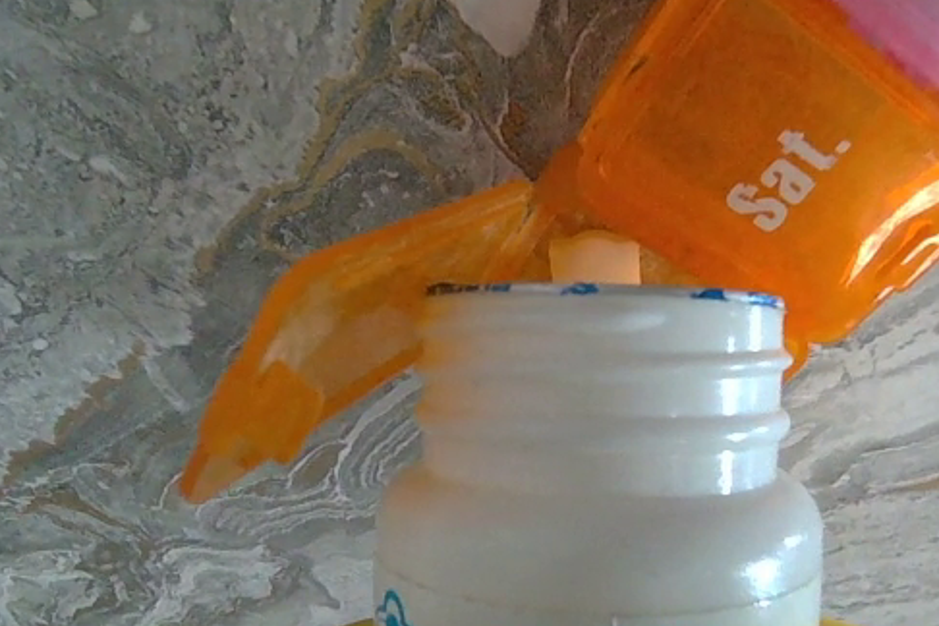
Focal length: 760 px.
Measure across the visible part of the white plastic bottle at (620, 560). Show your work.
Real span ≈ 4.1 cm
Endpoints: (377, 560), (822, 560)
Span in pixels = 822 - 377 = 445 px
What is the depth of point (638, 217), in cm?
8.1
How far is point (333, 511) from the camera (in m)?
0.148
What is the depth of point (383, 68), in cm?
9.7
